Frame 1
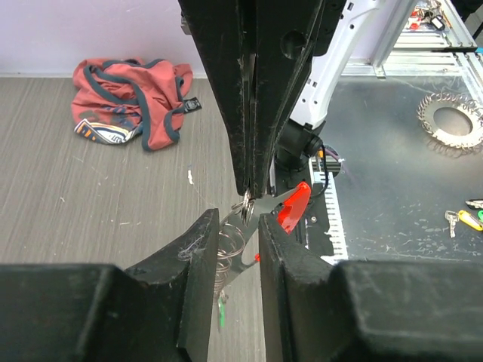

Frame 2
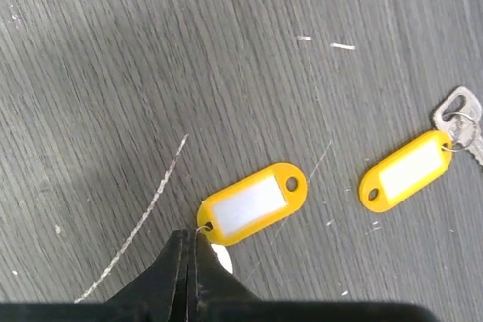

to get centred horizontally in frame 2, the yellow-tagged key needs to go left.
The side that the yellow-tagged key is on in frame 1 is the right.
